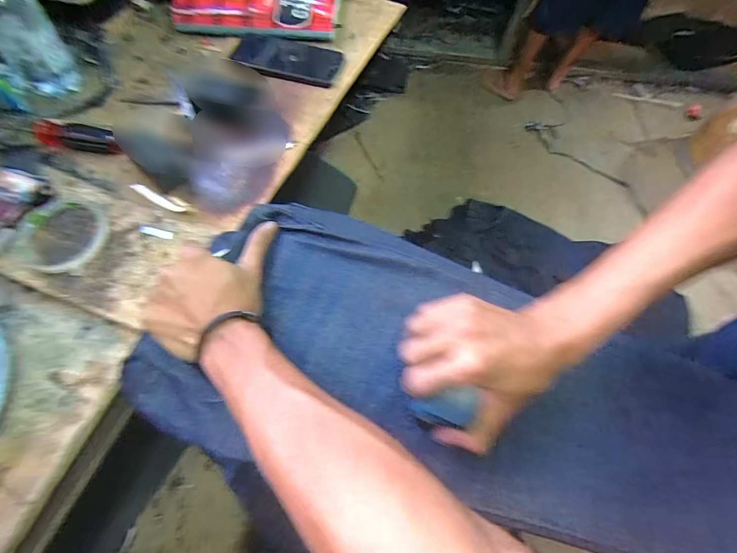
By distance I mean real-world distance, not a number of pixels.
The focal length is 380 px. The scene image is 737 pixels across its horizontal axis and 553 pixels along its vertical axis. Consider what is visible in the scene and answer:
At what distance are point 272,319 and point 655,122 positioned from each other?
2.064m

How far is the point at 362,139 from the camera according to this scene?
4.941 ft

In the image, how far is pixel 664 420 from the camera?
1.198 feet

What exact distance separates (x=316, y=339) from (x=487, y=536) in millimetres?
224

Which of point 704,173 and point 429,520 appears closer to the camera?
point 429,520

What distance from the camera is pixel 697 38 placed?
1902 mm

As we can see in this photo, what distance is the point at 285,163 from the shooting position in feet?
1.542

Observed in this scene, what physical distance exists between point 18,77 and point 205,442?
510 mm

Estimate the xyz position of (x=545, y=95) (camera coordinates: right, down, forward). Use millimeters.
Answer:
(807, -830, 1719)

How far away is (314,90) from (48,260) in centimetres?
38.9

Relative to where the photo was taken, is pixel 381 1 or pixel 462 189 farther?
pixel 462 189

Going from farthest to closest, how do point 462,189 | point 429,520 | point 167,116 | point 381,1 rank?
1. point 462,189
2. point 381,1
3. point 167,116
4. point 429,520

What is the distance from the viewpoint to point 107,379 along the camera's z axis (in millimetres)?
354

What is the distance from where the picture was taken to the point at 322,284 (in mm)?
388

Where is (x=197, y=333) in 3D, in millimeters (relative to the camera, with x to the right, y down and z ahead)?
(-147, 49, 317)

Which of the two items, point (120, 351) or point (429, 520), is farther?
point (120, 351)

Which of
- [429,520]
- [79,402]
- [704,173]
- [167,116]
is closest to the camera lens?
[429,520]

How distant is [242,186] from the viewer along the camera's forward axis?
45.1cm

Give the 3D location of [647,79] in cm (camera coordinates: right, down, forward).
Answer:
(133.8, -94.6, 181.4)

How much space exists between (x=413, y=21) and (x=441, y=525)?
2.035m

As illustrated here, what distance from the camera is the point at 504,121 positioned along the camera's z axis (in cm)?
165.2

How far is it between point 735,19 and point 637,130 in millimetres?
922

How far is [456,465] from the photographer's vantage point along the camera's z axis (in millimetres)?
331
